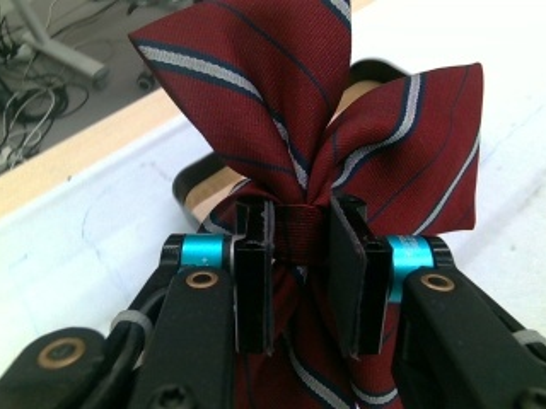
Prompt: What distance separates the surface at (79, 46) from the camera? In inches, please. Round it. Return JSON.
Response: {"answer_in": 63}

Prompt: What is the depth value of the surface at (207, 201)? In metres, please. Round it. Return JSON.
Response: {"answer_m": 0.25}

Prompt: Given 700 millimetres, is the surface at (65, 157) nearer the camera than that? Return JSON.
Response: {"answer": true}

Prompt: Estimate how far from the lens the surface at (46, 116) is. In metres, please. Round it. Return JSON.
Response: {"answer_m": 1.32}

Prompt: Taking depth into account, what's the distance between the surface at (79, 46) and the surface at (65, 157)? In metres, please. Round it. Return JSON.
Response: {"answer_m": 1.57}

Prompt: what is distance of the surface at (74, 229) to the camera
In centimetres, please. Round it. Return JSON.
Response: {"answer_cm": 26}

